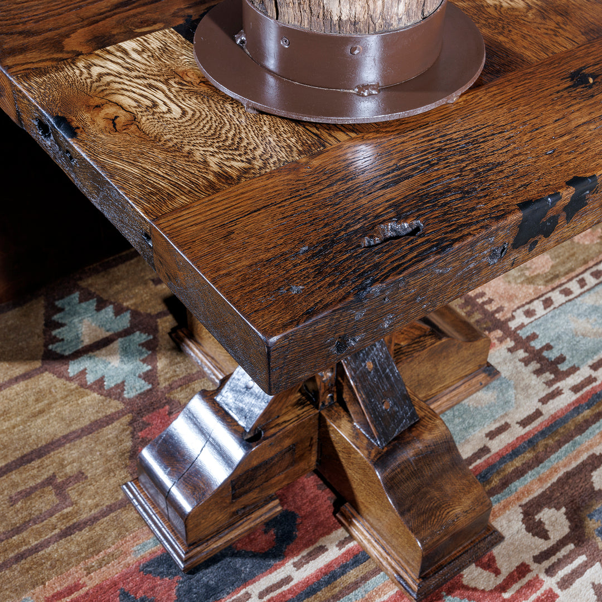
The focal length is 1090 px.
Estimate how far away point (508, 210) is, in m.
1.43
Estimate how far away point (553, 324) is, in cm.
222.9
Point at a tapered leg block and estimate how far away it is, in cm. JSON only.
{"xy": [219, 473], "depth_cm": 173.7}
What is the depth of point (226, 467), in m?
1.74
